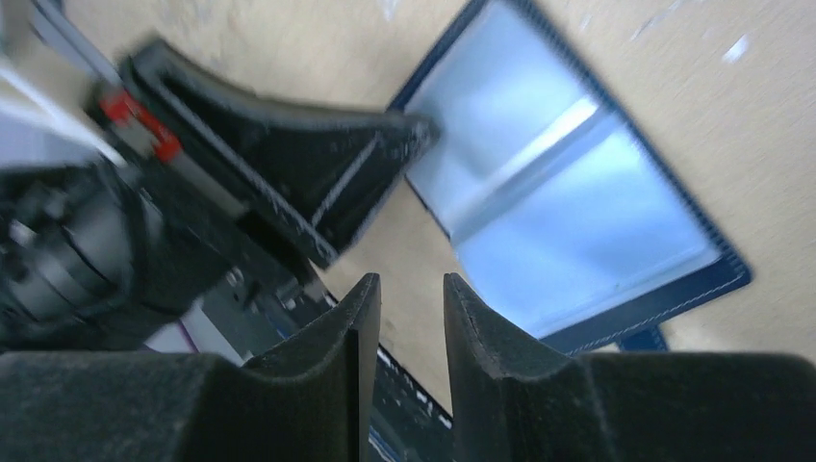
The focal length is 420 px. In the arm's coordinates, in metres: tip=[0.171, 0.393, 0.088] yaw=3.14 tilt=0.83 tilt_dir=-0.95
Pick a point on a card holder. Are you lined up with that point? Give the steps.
Card holder: pixel (593, 250)
Spot straight below the gripper: (491, 237)
Error right in the image ≈ 0.049 m
Error up in the image ≈ 0.002 m
Image right, in the arm's axes = (cos(yaw), sin(yaw)) = (cos(3.14), sin(3.14)) = (-1.000, 0.002)
Image up, in the arm's axes = (-sin(yaw), cos(yaw)) = (-0.002, -1.000)
Move = error right × image right + error up × image up = 0.049 × (-1.000, 0.002) + 0.002 × (-0.002, -1.000) = (-0.049, -0.002) m
Goal = tip + move = (0.171, 0.393) + (-0.049, -0.002) = (0.122, 0.391) m
Distance to move = √((-0.049)² + (-0.002)²) = 0.049 m
Lined up (within 0.02 m)? 0.049 ≥ 0.02, so no
